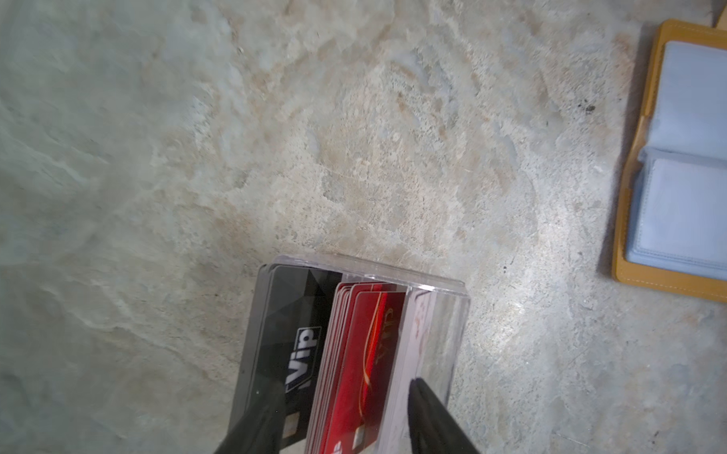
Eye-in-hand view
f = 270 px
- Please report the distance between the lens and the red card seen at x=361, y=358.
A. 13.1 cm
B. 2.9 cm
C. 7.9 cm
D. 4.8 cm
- A
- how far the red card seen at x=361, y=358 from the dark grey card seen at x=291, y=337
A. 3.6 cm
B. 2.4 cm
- A
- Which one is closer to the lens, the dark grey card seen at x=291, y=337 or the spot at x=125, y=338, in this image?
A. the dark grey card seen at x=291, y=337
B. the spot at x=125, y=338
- A
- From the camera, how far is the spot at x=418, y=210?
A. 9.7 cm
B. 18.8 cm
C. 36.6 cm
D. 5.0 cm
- B
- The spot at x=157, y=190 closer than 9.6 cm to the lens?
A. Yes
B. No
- B
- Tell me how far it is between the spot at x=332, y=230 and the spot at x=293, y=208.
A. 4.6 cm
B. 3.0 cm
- B
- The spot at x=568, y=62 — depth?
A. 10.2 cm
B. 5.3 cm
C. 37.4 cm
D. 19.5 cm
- D
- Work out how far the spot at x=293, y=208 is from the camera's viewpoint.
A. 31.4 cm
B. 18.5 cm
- B
